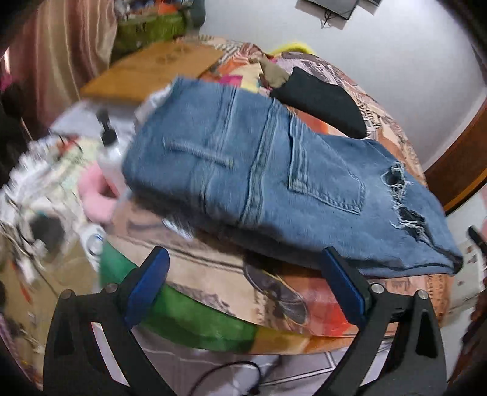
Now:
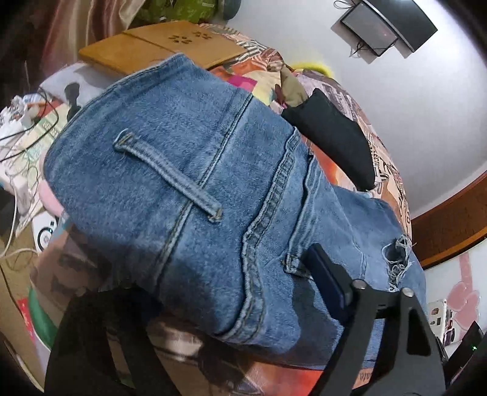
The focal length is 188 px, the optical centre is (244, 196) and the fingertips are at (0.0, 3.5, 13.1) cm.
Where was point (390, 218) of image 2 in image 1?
[382, 152]
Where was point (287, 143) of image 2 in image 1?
[269, 111]
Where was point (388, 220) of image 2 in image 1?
[380, 153]
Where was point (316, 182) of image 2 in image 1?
[299, 131]
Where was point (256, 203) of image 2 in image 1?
[254, 151]
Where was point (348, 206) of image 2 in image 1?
[339, 148]
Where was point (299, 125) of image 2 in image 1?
[286, 101]
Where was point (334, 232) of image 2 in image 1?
[328, 166]
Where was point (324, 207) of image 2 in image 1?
[314, 150]
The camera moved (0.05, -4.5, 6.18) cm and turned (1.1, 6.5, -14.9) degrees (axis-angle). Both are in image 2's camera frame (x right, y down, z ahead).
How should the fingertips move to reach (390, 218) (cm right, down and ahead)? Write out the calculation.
Same point in image 1: (382, 152)
Lens distortion: significant, but it mostly cancels in the depth
With the camera's turn undone = (382, 152) rotated by (-1.1, -6.5, 14.9) degrees = (357, 190)
Parallax in x = 357 - 390 = -33 px
Pixels from centre = 357 - 244 = 113 px
Depth = (focal length * move right - pixels from centre * move ahead) / parallax = (188 * 0.05 - 113 * 6.18) / (-33) = (9.4 - 698.34) / (-33) = -688.94 / (-33) = 20.9 cm
Right of the camera ~ 21.2 cm
Down from the camera ~ 3.2 cm
Offset = (right, down, depth) - fingertips = (21.2, 3.2, 20.9) - (0.0, 3.5, 13.1) = (21.2, -0.3, 7.8) cm
Between the fingers? no
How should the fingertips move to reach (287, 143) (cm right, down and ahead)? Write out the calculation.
Same point in image 1: (269, 111)
Lens distortion: too large to triangulate
Depth by eye ~ 14.5 cm
Right of the camera ~ 3.5 cm
Down from the camera ~ -4.3 cm
Offset = (right, down, depth) - fingertips = (3.5, -4.3, 14.5) - (0.0, 3.5, 13.1) = (3.5, -7.8, 1.4) cm
Between the fingers? no
